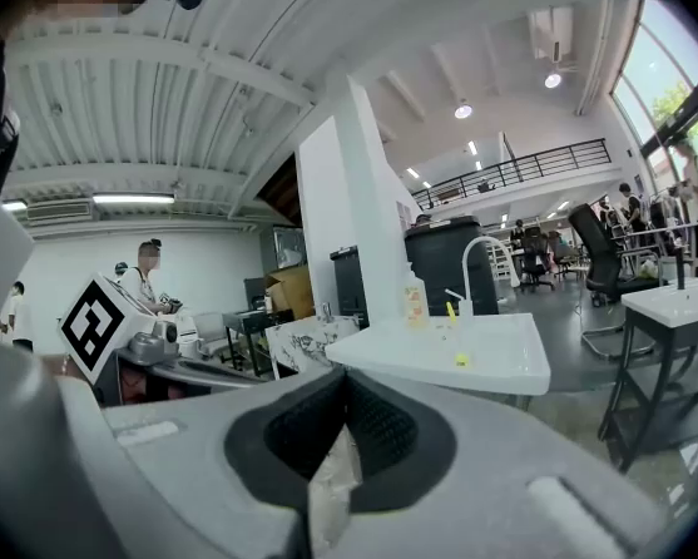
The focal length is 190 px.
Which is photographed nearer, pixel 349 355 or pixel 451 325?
pixel 349 355

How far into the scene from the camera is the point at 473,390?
0.383 metres

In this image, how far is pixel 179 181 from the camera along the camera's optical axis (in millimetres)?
1739

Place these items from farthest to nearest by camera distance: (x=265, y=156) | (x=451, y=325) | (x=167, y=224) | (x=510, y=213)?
(x=510, y=213)
(x=167, y=224)
(x=265, y=156)
(x=451, y=325)

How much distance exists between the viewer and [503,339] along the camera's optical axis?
1.911 feet

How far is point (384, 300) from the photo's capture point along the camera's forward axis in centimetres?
109.5

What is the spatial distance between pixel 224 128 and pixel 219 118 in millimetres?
162

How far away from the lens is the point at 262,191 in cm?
275.0

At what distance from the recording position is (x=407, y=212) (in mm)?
3114

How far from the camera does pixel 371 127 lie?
3.720ft

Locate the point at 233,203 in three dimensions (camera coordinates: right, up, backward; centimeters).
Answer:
(-201.2, 132.8, -285.1)

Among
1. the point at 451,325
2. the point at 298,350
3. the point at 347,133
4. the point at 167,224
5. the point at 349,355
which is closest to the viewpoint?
the point at 349,355

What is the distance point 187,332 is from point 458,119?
7.754 meters

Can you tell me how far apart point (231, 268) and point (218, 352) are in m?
1.930

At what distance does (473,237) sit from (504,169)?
17.835ft

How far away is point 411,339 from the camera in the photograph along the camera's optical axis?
2.744ft

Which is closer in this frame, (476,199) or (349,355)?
(349,355)

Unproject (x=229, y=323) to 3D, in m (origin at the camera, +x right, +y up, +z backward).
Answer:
(-1.351, -0.515, -1.908)

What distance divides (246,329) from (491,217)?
6.707 metres

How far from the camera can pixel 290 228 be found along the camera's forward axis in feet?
8.670

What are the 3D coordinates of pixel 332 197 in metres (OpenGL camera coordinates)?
(-0.185, 0.958, -2.089)

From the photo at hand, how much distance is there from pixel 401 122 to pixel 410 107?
1.484ft

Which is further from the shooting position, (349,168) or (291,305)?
(291,305)
